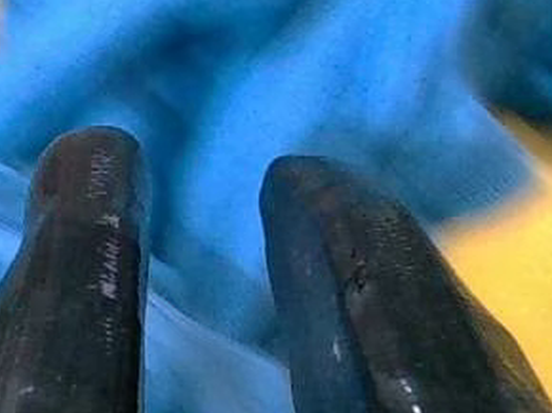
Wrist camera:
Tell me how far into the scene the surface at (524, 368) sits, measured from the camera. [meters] 0.071 m or so.
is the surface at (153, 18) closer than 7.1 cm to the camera No.
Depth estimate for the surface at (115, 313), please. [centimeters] 6.7 cm.
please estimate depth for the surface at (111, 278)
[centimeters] 6.9 cm from the camera.
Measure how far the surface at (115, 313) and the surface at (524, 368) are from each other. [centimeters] My estimate is 3.6 cm.
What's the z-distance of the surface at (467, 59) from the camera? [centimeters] 16.3 cm or so.
